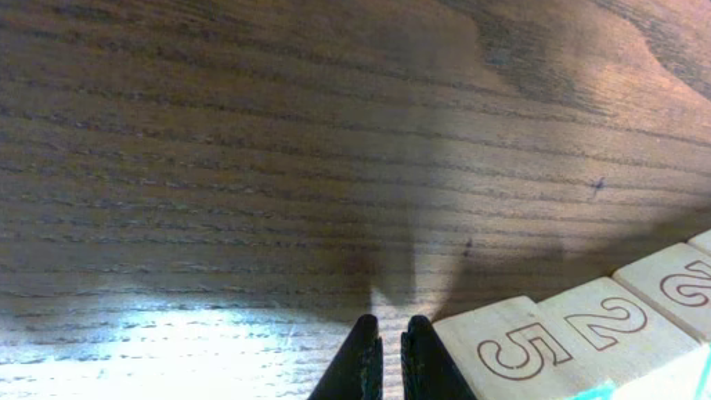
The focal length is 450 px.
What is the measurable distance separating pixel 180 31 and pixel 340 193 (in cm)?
3.8

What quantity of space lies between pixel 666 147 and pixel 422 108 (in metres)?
0.07

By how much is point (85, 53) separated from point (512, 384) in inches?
3.74

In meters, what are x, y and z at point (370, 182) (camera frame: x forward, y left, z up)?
(0.087, -0.003, 0.004)

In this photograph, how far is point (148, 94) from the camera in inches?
2.66

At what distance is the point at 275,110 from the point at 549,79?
0.06 m

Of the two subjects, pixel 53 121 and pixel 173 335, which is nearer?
pixel 53 121

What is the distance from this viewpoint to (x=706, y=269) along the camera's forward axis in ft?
0.39

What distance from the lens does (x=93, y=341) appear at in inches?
3.26

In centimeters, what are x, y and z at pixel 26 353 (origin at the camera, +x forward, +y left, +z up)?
(8.0, 5.5, -2.6)

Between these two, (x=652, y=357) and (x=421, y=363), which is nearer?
(x=421, y=363)

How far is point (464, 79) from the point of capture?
83 millimetres

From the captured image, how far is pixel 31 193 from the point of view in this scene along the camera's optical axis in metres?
0.07

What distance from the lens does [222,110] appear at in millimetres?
72

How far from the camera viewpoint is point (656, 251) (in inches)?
5.12

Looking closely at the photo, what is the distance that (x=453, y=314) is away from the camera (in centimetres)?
11.2

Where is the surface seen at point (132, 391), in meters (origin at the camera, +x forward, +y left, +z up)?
(0.090, 0.043, -0.036)

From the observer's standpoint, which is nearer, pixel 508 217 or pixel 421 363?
pixel 421 363

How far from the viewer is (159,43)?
65 mm

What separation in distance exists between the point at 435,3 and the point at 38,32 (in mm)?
58
